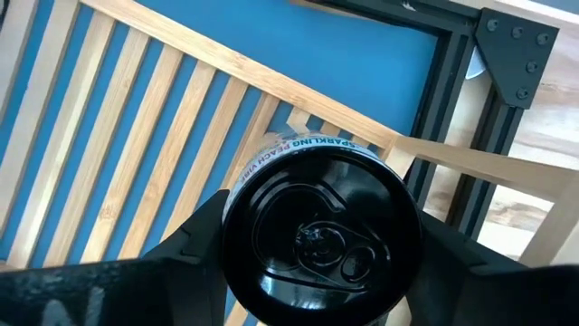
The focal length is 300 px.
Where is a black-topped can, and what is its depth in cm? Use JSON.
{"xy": [322, 236], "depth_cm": 7.7}
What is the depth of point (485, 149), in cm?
22.1
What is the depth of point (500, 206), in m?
0.236
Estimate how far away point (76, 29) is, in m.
0.213
